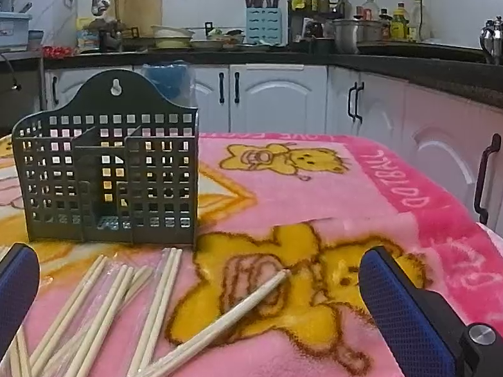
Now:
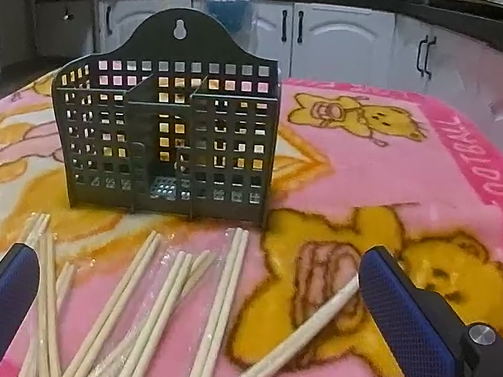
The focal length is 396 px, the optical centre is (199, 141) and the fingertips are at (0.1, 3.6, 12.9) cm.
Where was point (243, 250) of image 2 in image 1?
[177, 263]
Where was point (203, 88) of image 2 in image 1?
[137, 134]
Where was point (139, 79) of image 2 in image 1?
[84, 130]
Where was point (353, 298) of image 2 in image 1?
[274, 292]
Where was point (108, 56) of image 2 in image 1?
[57, 113]
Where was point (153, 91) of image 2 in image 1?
[96, 140]
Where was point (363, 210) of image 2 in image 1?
[282, 228]
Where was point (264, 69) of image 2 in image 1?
[188, 116]
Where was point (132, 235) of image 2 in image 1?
[82, 260]
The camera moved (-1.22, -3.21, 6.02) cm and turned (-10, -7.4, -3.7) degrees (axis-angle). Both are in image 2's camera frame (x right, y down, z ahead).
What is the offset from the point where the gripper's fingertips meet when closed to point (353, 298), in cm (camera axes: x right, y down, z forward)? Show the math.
Same point in image 1: (274, 292)
Lens distortion: too large to triangulate
Depth by eye ≈ 23.0 cm
Right of the camera ≈ 10.1 cm
Down from the camera ≈ 10.3 cm
Offset = (right, down, depth) - fingertips = (10.1, 10.3, 23.0) - (0.1, 3.6, 12.9) = (10.0, 6.7, 10.1) cm
Between the fingers? no
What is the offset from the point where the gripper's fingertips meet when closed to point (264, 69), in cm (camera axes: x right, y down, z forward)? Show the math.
Same point in image 1: (188, 116)
Lens distortion: too large to triangulate
Depth by eye ≈ 33.4 cm
Right of the camera ≈ 5.7 cm
Down from the camera ≈ -6.2 cm
Offset = (right, down, depth) - fingertips = (5.7, -6.2, 33.4) - (0.1, 3.6, 12.9) = (5.6, -9.8, 20.5) cm
Between the fingers? no
